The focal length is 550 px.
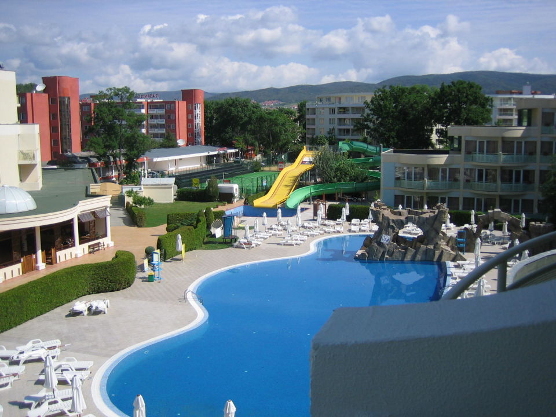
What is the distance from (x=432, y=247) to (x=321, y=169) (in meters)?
21.6

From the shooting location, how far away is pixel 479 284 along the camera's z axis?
1484 cm

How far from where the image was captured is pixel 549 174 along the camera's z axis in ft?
103

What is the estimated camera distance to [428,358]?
2.05m

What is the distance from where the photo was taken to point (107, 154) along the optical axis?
2151 inches

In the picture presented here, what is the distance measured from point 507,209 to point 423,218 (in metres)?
13.2

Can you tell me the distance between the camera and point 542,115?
113 feet

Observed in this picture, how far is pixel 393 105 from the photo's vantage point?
57.7 m

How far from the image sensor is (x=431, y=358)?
2051 mm

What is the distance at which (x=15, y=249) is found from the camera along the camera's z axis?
23359 millimetres

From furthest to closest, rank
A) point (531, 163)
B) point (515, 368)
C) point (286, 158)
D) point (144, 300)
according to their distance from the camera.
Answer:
1. point (286, 158)
2. point (531, 163)
3. point (144, 300)
4. point (515, 368)

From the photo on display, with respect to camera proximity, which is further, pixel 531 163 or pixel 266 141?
pixel 266 141

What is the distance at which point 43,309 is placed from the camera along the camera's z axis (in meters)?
18.6

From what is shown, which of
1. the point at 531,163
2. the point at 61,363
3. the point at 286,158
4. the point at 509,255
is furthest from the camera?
the point at 286,158

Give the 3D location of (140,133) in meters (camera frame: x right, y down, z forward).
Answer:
(-13.64, -7.44, 54.72)

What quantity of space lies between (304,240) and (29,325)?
634 inches

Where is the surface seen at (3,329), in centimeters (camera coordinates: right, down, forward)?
(-847, 372, 1700)

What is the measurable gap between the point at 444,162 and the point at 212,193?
18.6 meters

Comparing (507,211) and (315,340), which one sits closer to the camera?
(315,340)

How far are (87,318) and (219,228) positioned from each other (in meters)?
12.8

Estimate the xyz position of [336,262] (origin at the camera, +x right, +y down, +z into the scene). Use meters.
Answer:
(2.83, 2.61, 26.59)

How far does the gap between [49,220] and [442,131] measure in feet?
169

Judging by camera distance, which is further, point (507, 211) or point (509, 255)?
point (507, 211)
